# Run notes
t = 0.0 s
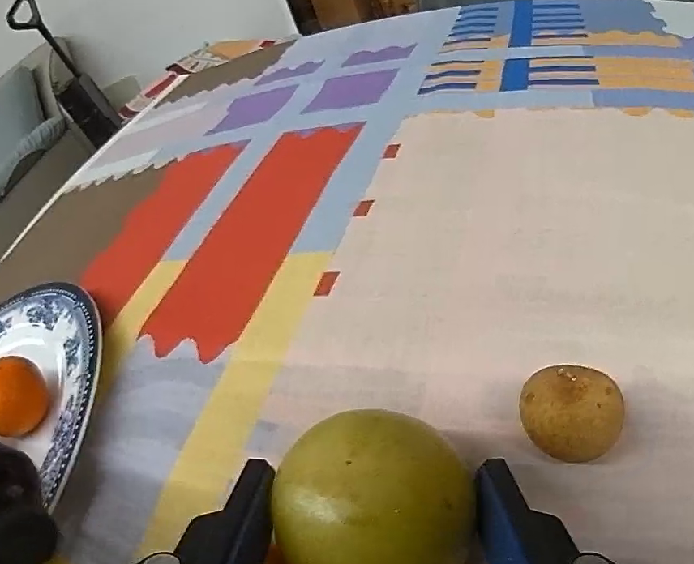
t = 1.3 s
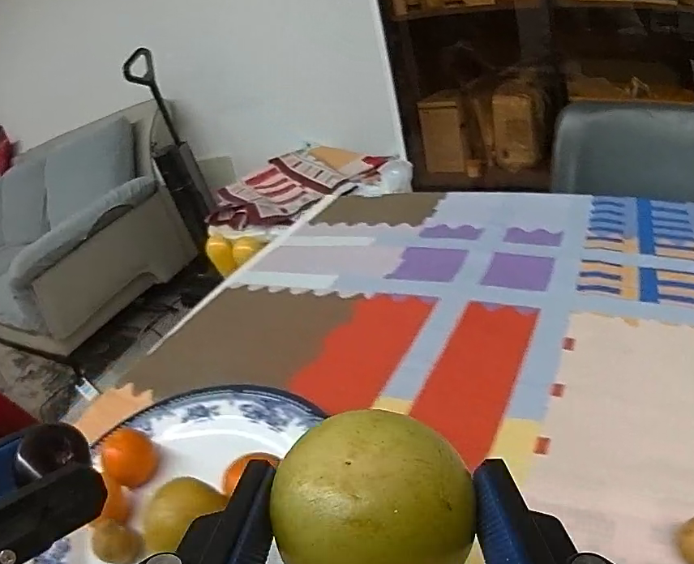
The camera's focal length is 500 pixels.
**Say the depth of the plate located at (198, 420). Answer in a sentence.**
The range from the camera to the plate located at (198, 420) is 33.3 centimeters.

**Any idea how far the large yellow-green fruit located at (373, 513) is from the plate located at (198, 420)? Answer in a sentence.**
A straight line from the large yellow-green fruit located at (373, 513) to the plate located at (198, 420) would be 27.3 centimeters long.

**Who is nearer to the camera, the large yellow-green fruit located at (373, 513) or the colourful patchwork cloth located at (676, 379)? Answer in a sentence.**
Depth-wise, of the large yellow-green fruit located at (373, 513) and the colourful patchwork cloth located at (676, 379), the nearer is the large yellow-green fruit.

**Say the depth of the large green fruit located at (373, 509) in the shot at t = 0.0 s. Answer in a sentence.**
The large green fruit located at (373, 509) in the shot at t = 0.0 s is at a depth of 8.8 centimeters.

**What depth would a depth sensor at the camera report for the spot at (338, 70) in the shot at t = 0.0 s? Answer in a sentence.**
From where the picture was taken, the spot at (338, 70) in the shot at t = 0.0 s is about 39.7 centimeters away.

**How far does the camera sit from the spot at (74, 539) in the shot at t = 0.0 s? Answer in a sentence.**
The camera sees the spot at (74, 539) in the shot at t = 0.0 s at a depth of 14.9 centimeters.

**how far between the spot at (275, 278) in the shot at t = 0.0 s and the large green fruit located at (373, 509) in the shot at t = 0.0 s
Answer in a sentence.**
The segment joining the spot at (275, 278) in the shot at t = 0.0 s and the large green fruit located at (373, 509) in the shot at t = 0.0 s has a length of 13.9 centimeters.

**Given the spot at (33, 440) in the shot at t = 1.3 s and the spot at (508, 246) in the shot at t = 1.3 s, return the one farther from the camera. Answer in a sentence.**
In terms of distance to the camera, between the spot at (33, 440) in the shot at t = 1.3 s and the spot at (508, 246) in the shot at t = 1.3 s the larger belongs to the spot at (508, 246) in the shot at t = 1.3 s.

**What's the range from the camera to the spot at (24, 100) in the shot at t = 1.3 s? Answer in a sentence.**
The camera depth at the spot at (24, 100) in the shot at t = 1.3 s is 244.9 centimeters.

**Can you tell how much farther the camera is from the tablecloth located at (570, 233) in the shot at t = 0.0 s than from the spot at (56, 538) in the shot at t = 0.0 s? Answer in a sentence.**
The depth of the tablecloth located at (570, 233) in the shot at t = 0.0 s exceeds that of the spot at (56, 538) in the shot at t = 0.0 s by 7.7 centimeters.

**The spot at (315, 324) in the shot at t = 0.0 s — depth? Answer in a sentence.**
Relative to the camera, the spot at (315, 324) in the shot at t = 0.0 s sits at a depth of 18.8 centimeters.

